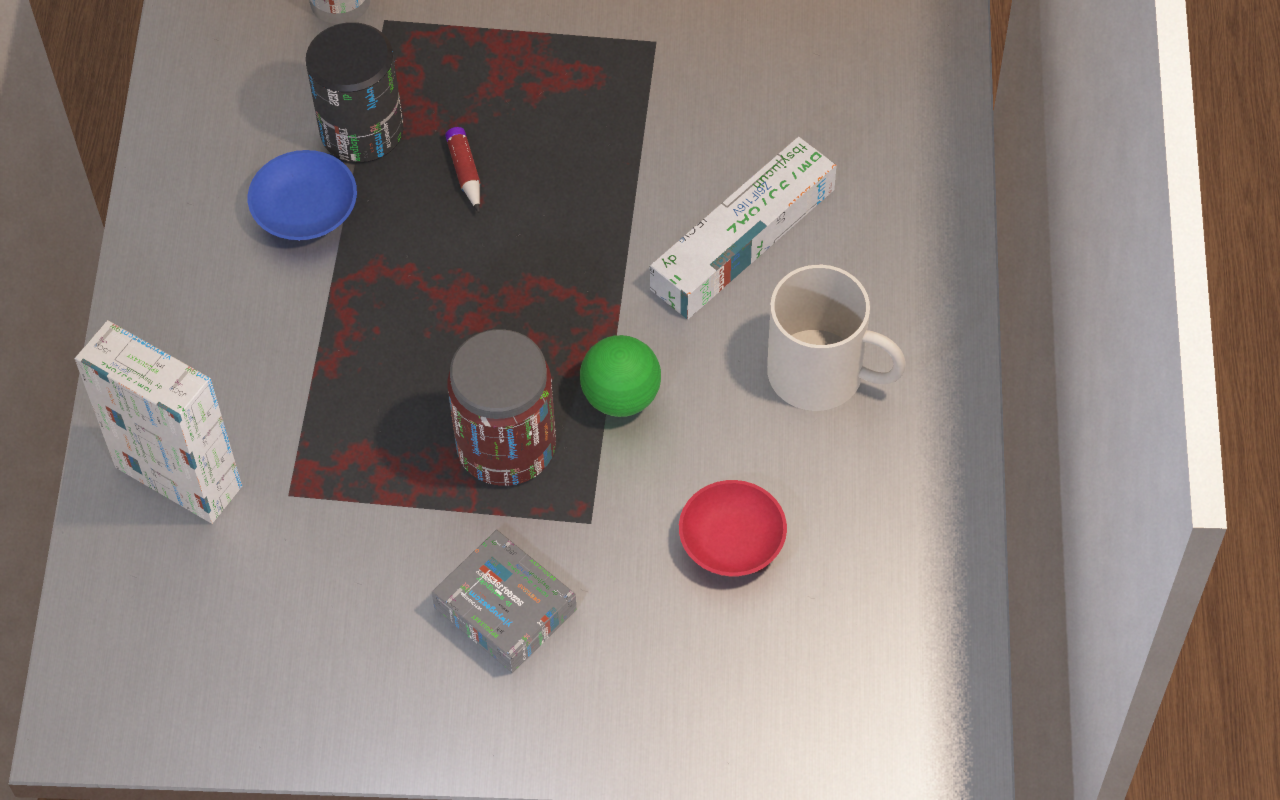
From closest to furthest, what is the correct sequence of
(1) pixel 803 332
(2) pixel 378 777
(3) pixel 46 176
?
(2) pixel 378 777 → (1) pixel 803 332 → (3) pixel 46 176

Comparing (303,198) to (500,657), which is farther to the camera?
(303,198)

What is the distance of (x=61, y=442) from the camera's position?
2.985 m

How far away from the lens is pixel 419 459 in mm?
2186

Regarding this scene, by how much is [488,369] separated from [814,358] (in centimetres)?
26.2

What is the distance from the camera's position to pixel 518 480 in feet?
7.092

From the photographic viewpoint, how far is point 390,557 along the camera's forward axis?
84.32 inches

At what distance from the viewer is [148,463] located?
213.1cm

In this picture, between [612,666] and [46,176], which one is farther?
[46,176]

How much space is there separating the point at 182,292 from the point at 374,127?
216 millimetres

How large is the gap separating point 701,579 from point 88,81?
1.597 meters

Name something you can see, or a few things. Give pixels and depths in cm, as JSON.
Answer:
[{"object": "bowl", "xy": [732, 527], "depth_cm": 214.7}, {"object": "ball", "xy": [620, 376], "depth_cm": 215.2}]

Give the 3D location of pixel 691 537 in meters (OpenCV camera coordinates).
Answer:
(0.041, 0.110, 2.135)

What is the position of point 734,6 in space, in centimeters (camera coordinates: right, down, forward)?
(8.6, -35.7, 242.2)

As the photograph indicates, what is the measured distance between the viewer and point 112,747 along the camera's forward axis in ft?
6.762

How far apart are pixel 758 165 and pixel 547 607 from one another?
1.562 ft

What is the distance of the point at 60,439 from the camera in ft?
9.777

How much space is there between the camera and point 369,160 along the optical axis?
2.332 meters
